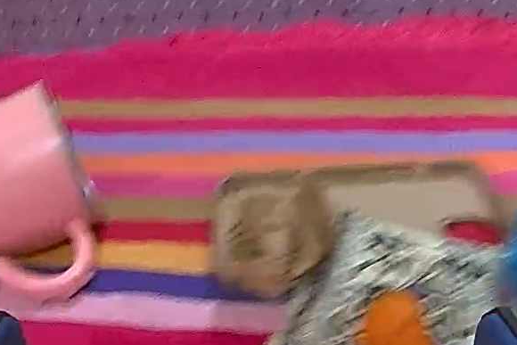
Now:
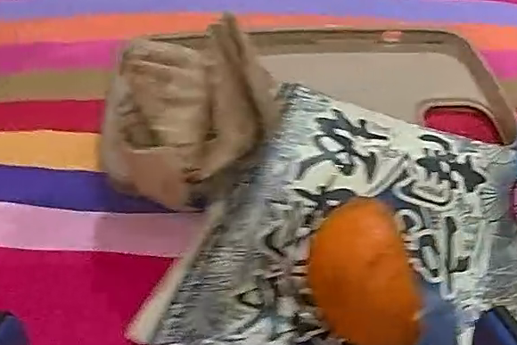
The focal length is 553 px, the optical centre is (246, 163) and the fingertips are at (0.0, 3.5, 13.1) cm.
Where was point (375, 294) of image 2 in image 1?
out of view
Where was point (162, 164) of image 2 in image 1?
[267, 268]
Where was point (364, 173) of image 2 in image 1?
[399, 272]
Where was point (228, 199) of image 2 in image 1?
[307, 292]
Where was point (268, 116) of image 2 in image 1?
[332, 236]
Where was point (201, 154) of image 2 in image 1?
[291, 262]
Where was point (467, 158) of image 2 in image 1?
[473, 258]
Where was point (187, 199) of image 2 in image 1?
[281, 292]
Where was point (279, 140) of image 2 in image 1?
[339, 252]
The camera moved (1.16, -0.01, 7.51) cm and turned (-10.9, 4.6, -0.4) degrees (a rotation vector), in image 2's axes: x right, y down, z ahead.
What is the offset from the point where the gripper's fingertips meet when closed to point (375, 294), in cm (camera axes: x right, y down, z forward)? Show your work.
Same point in image 1: out of view, so can't triangulate
Depth ≈ 12.5 cm
Right of the camera ≈ 3.0 cm
Down from the camera ≈ 3.1 cm
From the fingertips = (right, down, depth) − fingertips = (3.0, 3.1, 12.5) − (0.0, 3.5, 13.1) = (3.0, -0.4, -0.6) cm
Would closing now pinch that exact spot? maybe
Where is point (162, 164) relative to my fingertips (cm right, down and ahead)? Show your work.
Same point in image 1: (267, 268)
Lens distortion: small
With the camera's turn undone = (267, 268) rotated by (10.9, -4.6, 0.4) degrees = (222, 162)
Disparity in x = 222 − 162 = 60 px
Pixels from centre = 222 − 246 = -24 px
Depth = (focal length × move right − pixels from centre × move ahead) / disparity = (553 × 1.16 − (-24) × 7.51) / 60 = (641.48 − (-180.24)) / 60 = 821.72 / 60 = 13.7 cm
Right of the camera = (x − centre x) × depth / focal length = (162 − 246) × 13.7 / 553 = -2.1 cm
Down from the camera = (y − centre y) × depth / focal length = (164 − 163) × 13.7 / 553 = 0.0 cm
From the fingertips = (right, down, depth) − fingertips = (-2.1, 0.0, 13.7) − (0.0, 3.5, 13.1) = (-2.1, -3.5, 0.6) cm
Would closing now pinch that exact spot? no
